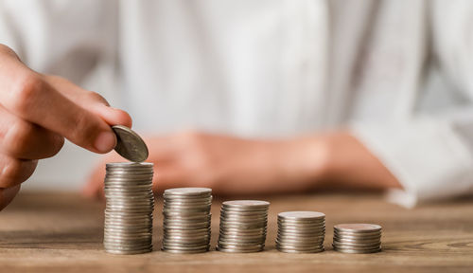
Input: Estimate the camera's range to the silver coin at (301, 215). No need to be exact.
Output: I'd estimate 0.43 metres.
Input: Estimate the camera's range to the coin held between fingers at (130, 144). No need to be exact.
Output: I'd estimate 0.43 metres.
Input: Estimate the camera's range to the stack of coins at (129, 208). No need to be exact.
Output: I'd estimate 0.42 metres.
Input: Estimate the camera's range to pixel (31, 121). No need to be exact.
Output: I'd estimate 0.42 metres.
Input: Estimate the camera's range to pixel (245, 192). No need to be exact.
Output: I'd estimate 0.64 metres.
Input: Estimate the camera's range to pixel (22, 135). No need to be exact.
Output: I'd estimate 0.42 metres.
